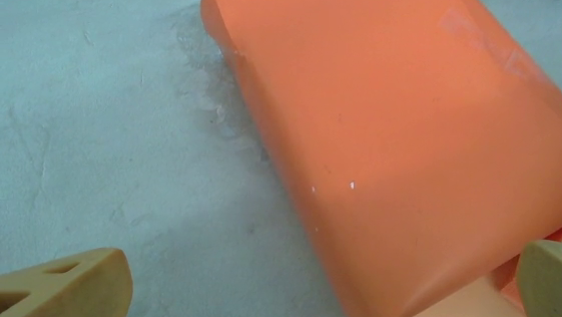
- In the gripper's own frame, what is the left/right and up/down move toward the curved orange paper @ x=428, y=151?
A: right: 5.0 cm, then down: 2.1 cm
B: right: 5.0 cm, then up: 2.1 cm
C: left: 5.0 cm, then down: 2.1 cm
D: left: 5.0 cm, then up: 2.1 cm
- A
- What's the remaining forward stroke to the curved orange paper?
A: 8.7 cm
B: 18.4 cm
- A
